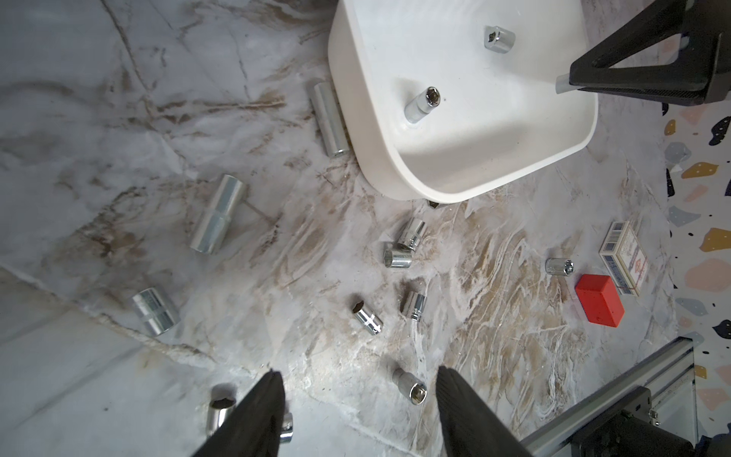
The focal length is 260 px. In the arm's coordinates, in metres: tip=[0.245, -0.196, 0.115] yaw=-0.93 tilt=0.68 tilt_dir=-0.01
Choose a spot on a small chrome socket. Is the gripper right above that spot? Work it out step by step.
Small chrome socket: at (420, 107)
Where the gripper would land: (299, 318)
Gap right in the picture ≈ 0.092 m
Gap up in the picture ≈ 0.156 m
Picture right, in the arm's axes = (cos(yaw), sin(yaw)) = (cos(-0.93), sin(-0.93)) = (0.598, -0.802)
Picture up, in the arm's axes = (-sin(yaw), cos(yaw)) = (0.802, 0.598)
Move = gap right × picture right + gap up × picture up = 0.092 × (0.598, -0.802) + 0.156 × (0.802, 0.598) = (0.180, 0.020) m
Goal = tip + move = (0.245, -0.196) + (0.180, 0.020) = (0.425, -0.176) m
Length of the move = √(0.180² + 0.020²) = 0.181 m
Lined up (within 0.02 m)? 0.181 ≥ 0.02, so no
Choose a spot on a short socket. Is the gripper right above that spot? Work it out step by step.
Short socket: at (364, 313)
Where the gripper would land: (299, 318)
Gap right in the picture ≈ 0.046 m
Gap up in the picture ≈ 0.002 m
Picture right, in the arm's axes = (cos(yaw), sin(yaw)) = (cos(-0.93), sin(-0.93)) = (0.598, -0.802)
Picture up, in the arm's axes = (-sin(yaw), cos(yaw)) = (0.802, 0.598)
Move = gap right × picture right + gap up × picture up = 0.046 × (0.598, -0.802) + 0.002 × (0.802, 0.598) = (0.029, -0.036) m
Goal = tip + move = (0.245, -0.196) + (0.029, -0.036) = (0.274, -0.232) m
Length of the move = √(0.029² + (-0.036)²) = 0.046 m
Lined up (within 0.02 m)? 0.046 ≥ 0.02, so no
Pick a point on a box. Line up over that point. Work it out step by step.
Box: at (623, 254)
Where the gripper would land: (299, 318)
Gap right in the picture ≈ 0.437 m
Gap up in the picture ≈ 0.041 m
Picture right, in the arm's axes = (cos(yaw), sin(yaw)) = (cos(-0.93), sin(-0.93)) = (0.598, -0.802)
Picture up, in the arm's axes = (-sin(yaw), cos(yaw)) = (0.802, 0.598)
Move = gap right × picture right + gap up × picture up = 0.437 × (0.598, -0.802) + 0.041 × (0.802, 0.598) = (0.294, -0.326) m
Goal = tip + move = (0.245, -0.196) + (0.294, -0.326) = (0.539, -0.522) m
Length of the move = √(0.294² + (-0.326)²) = 0.439 m
Already lined up (within 0.02 m)? 0.439 ≥ 0.02, so no
